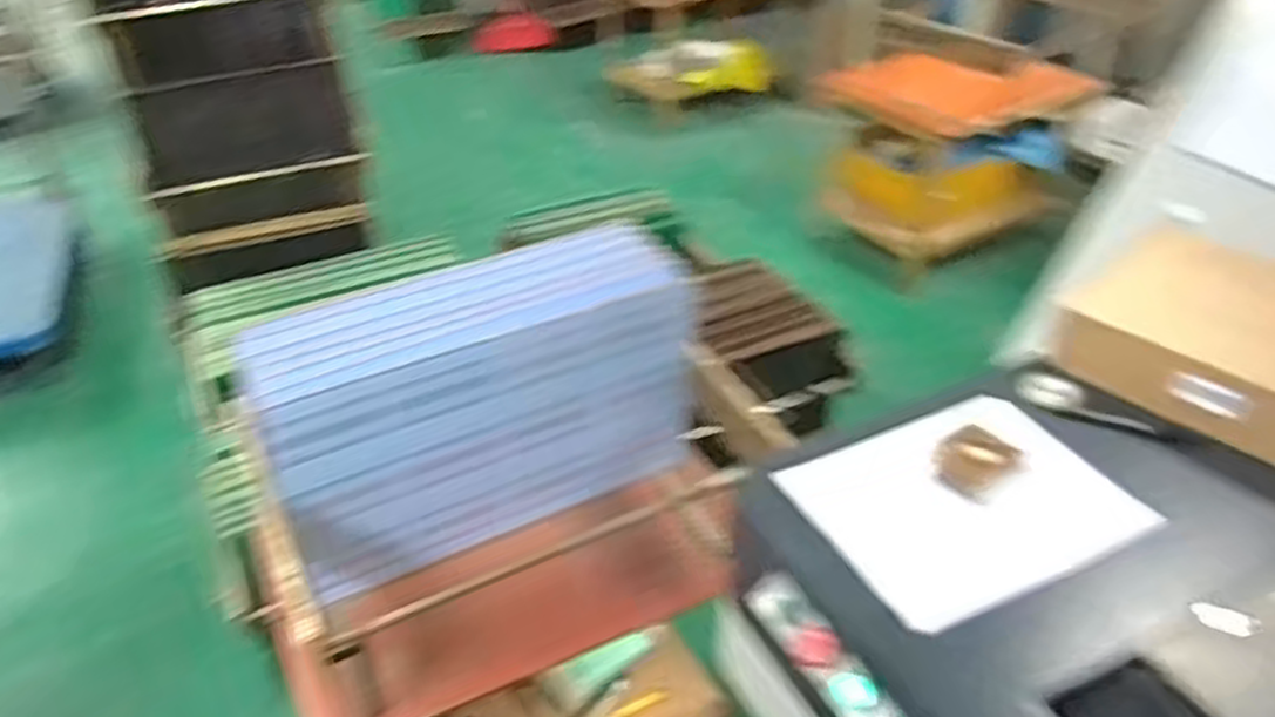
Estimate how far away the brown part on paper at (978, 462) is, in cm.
98.5
